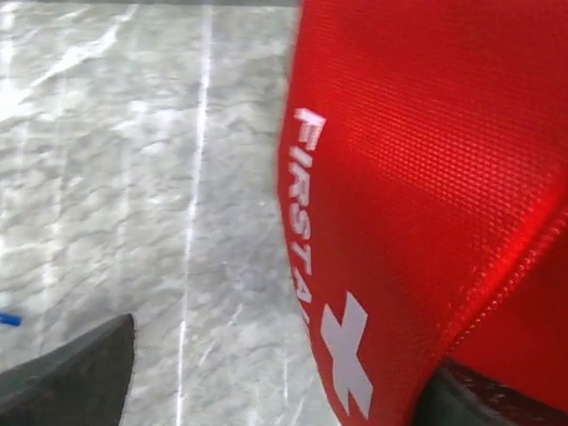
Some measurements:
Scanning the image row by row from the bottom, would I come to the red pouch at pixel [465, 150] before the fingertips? no
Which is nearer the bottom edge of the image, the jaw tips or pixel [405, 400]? pixel [405, 400]
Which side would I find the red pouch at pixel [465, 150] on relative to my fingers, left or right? right
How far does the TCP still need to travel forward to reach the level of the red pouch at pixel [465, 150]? roughly 0.7 cm
